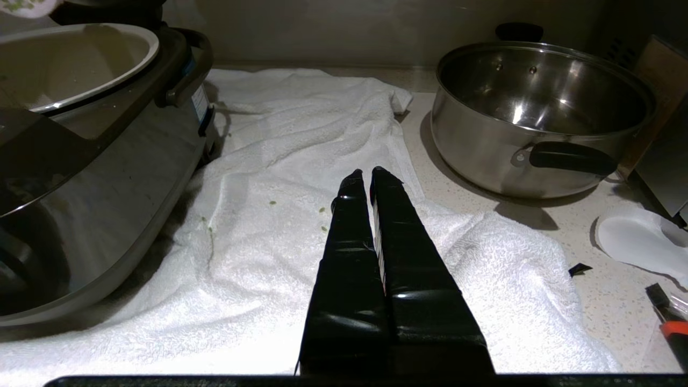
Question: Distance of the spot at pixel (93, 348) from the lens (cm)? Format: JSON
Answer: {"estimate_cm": 28.3}

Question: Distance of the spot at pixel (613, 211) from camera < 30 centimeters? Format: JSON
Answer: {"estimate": false}

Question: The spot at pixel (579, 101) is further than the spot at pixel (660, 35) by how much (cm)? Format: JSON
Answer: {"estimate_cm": 7.1}

